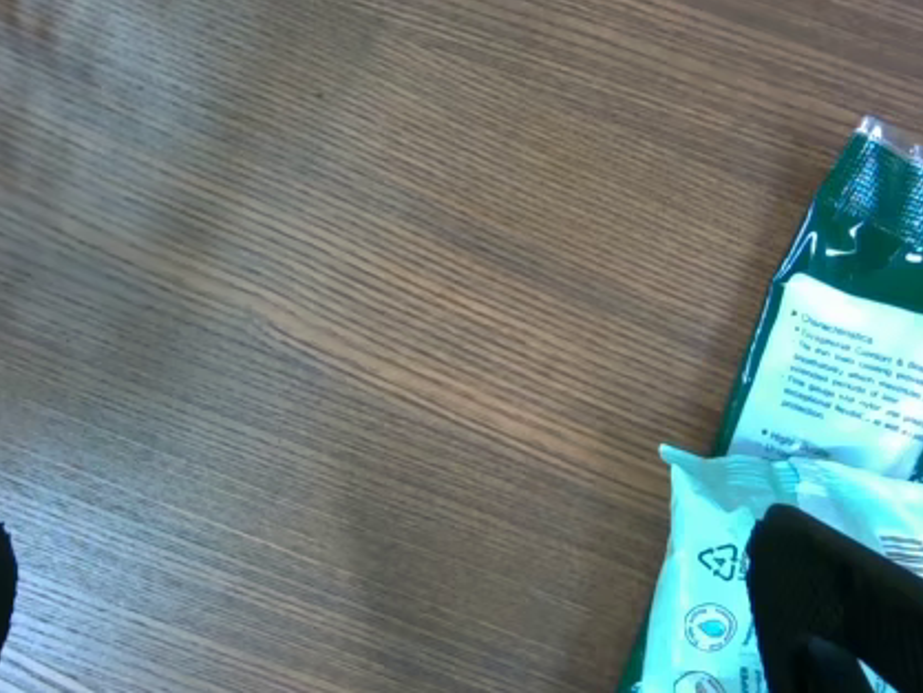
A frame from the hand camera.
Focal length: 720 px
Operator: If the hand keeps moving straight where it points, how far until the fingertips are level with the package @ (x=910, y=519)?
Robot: 7.0cm
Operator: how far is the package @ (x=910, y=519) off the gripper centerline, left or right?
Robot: Right: 13.7cm
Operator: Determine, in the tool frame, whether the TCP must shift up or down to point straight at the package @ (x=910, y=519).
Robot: Down
